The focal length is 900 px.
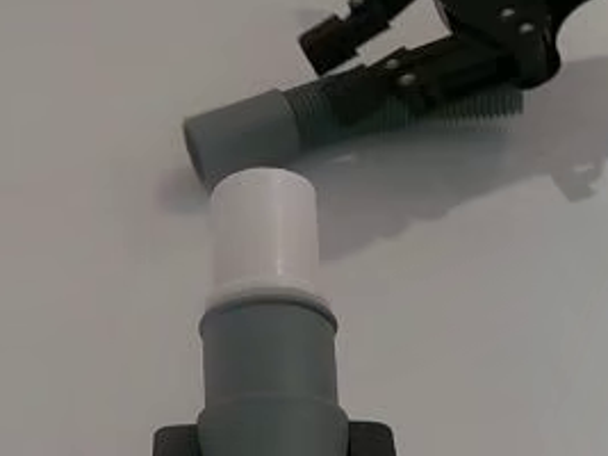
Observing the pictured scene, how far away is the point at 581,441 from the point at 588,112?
0.153 metres

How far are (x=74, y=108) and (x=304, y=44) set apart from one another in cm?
10.3

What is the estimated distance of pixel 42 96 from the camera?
395mm

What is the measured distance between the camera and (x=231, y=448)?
0.155 metres

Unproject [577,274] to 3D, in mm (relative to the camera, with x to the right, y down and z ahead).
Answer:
(93, 17, 313)

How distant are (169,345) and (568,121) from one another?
7.21 inches

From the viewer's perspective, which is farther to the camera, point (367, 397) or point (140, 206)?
point (140, 206)

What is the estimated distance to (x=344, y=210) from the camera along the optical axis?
33.7 cm

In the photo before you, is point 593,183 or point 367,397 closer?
point 367,397

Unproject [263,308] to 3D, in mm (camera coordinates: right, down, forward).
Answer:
(-8, 15, 168)

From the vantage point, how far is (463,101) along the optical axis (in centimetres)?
33.1

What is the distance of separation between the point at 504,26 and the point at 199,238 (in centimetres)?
12.7

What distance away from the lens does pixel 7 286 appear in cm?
31.7

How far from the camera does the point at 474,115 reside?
341 mm

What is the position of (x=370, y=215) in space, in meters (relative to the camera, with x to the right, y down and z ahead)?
(0.024, -0.004, 0.336)

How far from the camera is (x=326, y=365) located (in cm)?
16.7

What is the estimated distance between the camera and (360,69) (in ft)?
1.110

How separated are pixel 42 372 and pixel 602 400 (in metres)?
0.179

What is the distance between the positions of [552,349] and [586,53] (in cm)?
15.9

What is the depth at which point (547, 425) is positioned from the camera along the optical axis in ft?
0.890

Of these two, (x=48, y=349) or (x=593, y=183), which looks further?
(x=593, y=183)
